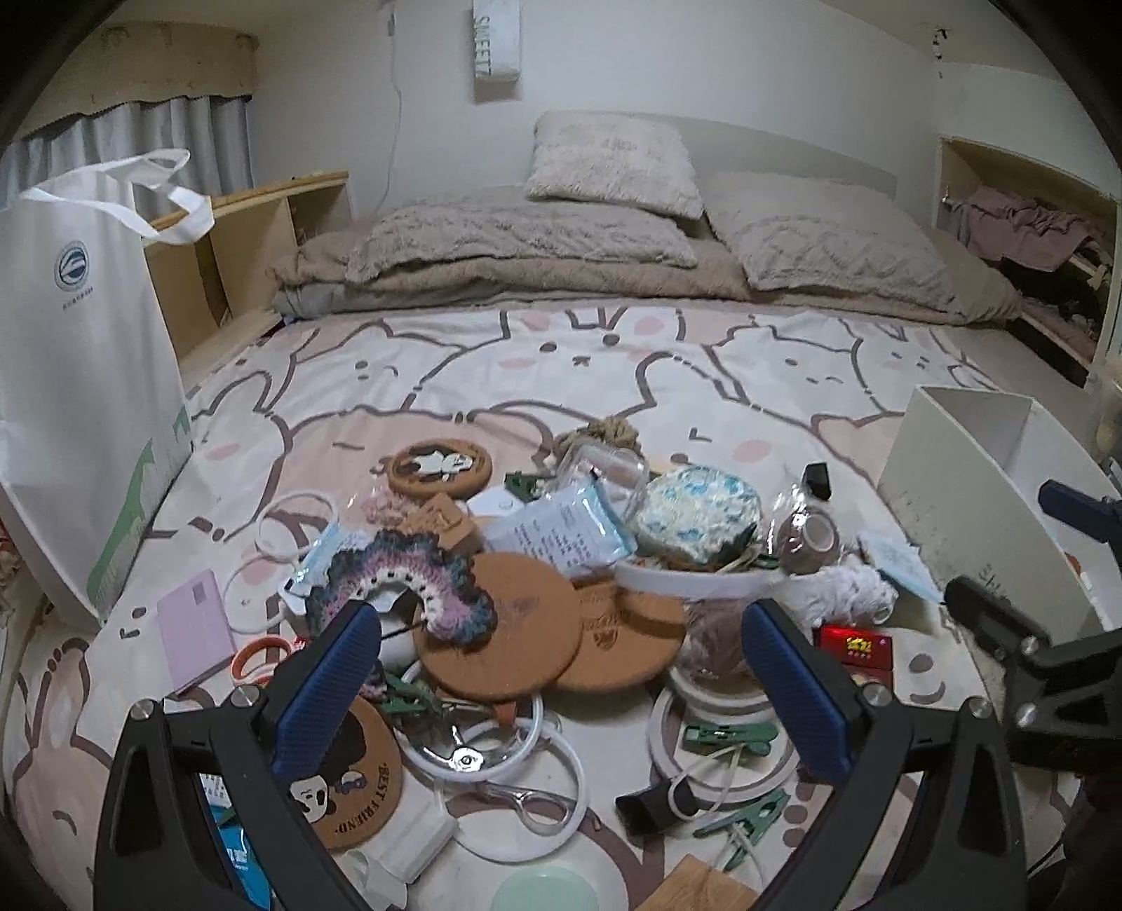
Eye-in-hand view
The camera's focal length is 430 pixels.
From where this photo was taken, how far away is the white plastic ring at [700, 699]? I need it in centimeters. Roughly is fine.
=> 19 centimetres
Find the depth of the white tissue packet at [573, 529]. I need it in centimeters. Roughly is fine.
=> 28 centimetres
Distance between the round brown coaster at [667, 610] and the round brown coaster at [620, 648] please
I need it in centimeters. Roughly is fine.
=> 4 centimetres
